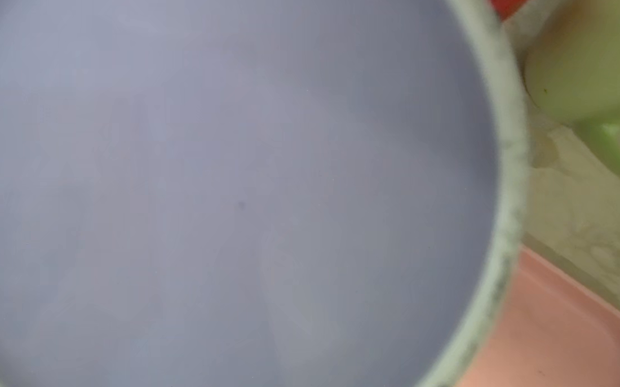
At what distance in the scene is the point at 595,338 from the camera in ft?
0.780

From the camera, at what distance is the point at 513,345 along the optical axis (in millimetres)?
234

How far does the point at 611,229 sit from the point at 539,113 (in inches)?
2.62

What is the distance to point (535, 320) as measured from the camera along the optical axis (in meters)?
0.237

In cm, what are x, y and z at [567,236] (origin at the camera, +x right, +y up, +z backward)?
(13.2, -2.0, -24.7)

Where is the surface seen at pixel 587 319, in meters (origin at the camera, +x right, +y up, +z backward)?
(0.134, -0.058, -0.238)

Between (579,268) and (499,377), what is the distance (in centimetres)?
6.9

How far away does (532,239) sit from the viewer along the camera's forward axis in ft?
0.805

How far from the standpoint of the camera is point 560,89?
0.225m

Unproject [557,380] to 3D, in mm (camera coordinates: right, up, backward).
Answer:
(118, -87, -234)

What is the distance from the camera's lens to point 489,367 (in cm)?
23.2

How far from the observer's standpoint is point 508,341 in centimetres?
23.4

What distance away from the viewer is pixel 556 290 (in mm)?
238

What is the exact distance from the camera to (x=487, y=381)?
231mm
